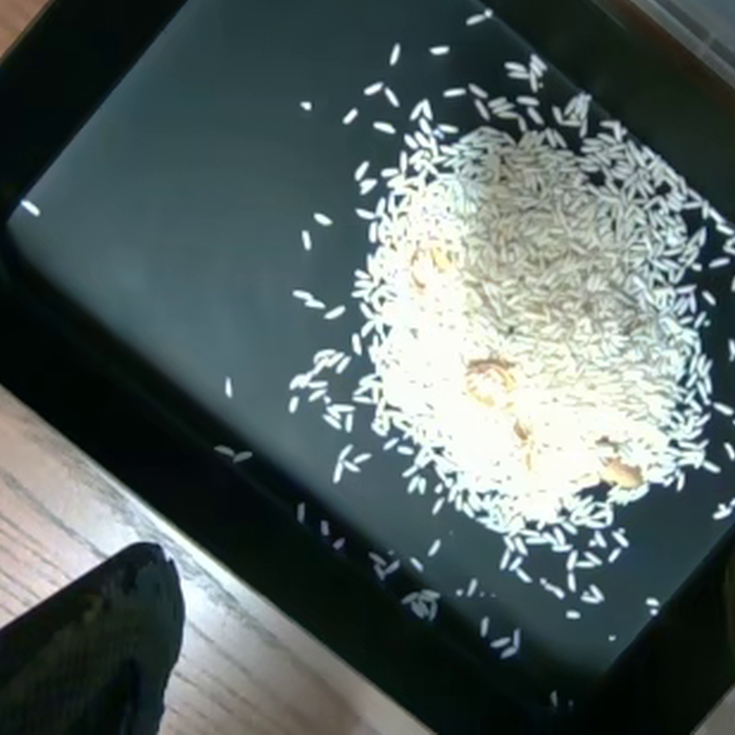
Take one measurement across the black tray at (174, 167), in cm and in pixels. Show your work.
True size ≈ 19.2 cm
Opposite edges: (216, 556), (645, 46)
Apparent size = sqrt((645 - 216)^2 + (556 - 46)^2) = 666 px
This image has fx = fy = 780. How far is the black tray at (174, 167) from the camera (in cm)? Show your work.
Depth = focal length * true size / apparent size = 780 * 19.2 / 666 = 22.5 cm
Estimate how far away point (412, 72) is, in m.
0.246
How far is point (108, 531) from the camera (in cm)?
25.4
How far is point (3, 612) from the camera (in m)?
0.254
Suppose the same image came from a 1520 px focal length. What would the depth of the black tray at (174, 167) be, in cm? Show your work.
Depth = focal length * true size / apparent size = 1520 * 19.2 / 666 = 43.8 cm
